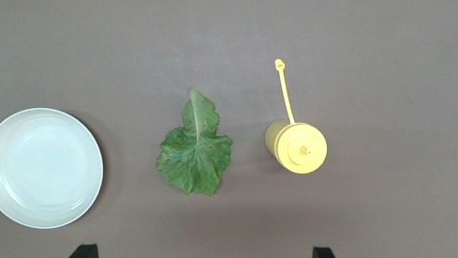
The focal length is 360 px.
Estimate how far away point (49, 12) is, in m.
0.60
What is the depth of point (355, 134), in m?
0.61
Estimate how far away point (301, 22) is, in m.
0.60
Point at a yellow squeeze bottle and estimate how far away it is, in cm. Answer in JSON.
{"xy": [298, 145], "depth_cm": 43.8}
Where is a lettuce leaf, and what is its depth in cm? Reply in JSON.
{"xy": [194, 159], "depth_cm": 59.4}
